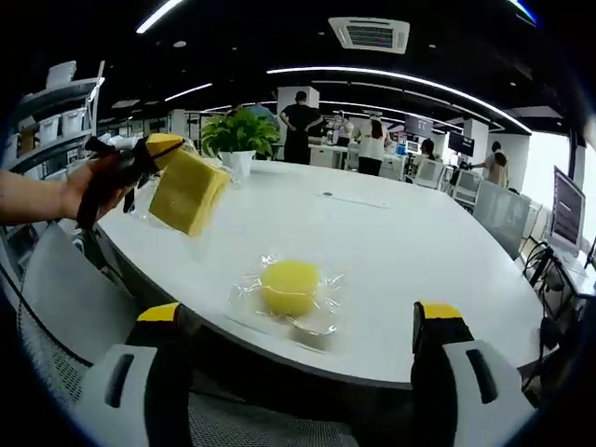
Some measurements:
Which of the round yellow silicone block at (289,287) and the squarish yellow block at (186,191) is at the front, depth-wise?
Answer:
squarish yellow block
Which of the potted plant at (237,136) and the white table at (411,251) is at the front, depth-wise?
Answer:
white table
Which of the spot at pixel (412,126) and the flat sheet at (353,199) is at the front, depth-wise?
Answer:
flat sheet at (353,199)
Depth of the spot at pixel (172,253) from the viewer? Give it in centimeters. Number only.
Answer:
32.9
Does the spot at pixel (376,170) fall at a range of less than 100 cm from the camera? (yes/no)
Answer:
no
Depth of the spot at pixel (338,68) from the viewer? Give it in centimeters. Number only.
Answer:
297.0
